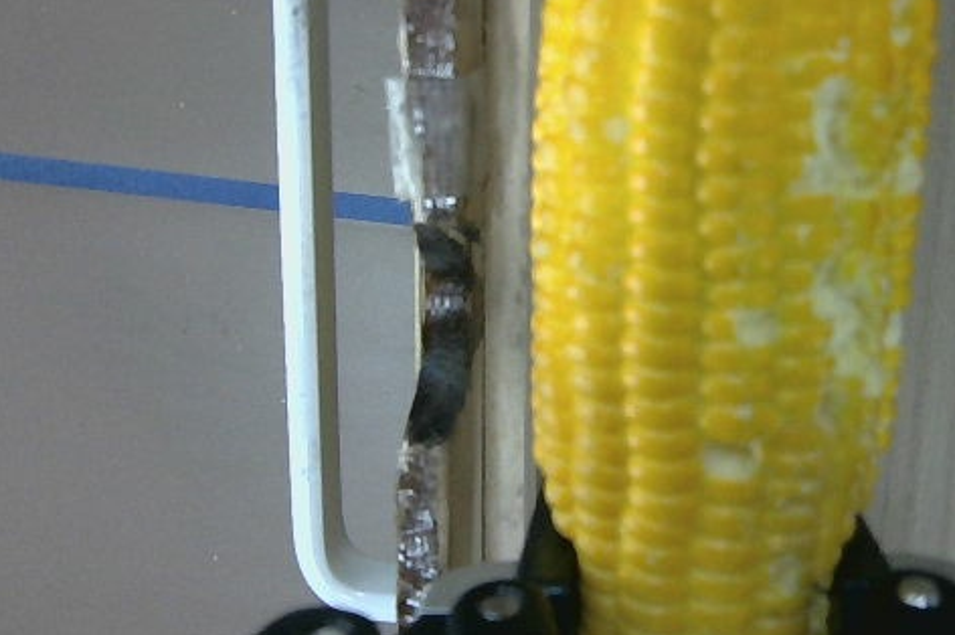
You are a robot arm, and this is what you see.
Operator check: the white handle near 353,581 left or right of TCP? Left.
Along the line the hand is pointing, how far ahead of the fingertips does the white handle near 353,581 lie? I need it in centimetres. Roughly 5.2 centimetres ahead of the tips.
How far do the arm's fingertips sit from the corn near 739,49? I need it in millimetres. My estimate: 91 millimetres.
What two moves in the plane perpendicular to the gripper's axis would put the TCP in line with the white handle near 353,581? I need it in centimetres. Shift 7.3 centimetres left and 4.2 centimetres down.
